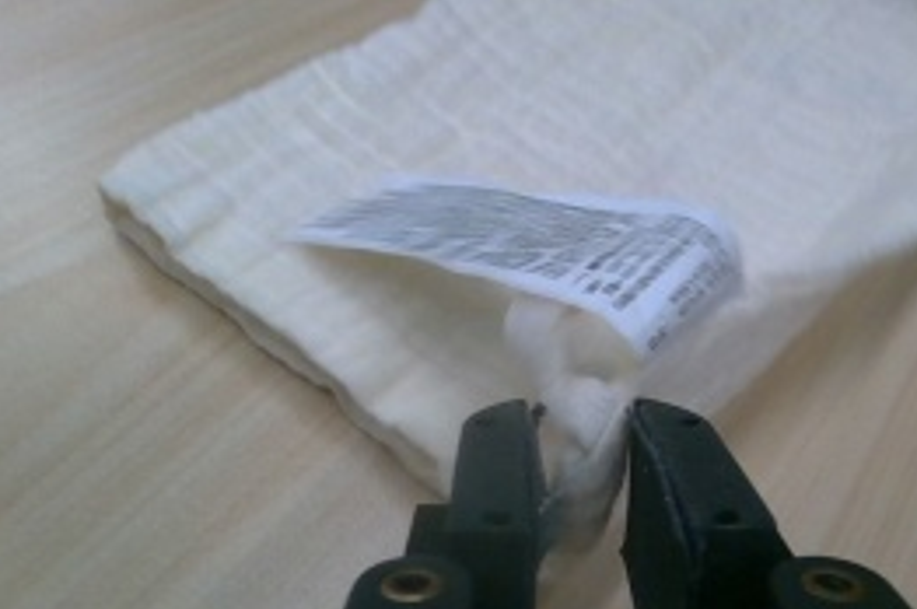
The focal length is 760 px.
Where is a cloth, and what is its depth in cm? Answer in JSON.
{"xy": [792, 110], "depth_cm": 21.5}
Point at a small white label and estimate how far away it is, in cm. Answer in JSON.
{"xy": [635, 260], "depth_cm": 13.4}
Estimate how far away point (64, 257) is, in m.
0.155
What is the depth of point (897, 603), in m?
0.067
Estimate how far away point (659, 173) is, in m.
0.190
